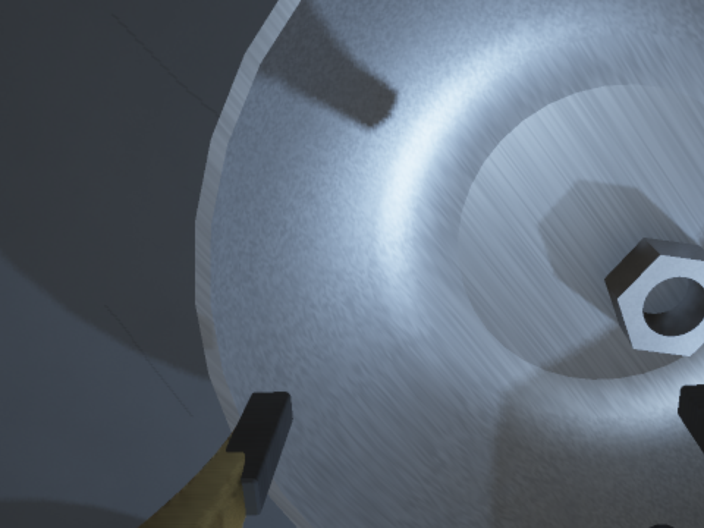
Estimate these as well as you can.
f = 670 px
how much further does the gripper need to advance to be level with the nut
Approx. 5 centimeters.
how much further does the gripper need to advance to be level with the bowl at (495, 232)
Approx. 5 centimeters.
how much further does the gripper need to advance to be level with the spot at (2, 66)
Approx. 6 centimeters.
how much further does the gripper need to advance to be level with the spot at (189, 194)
Approx. 6 centimeters.
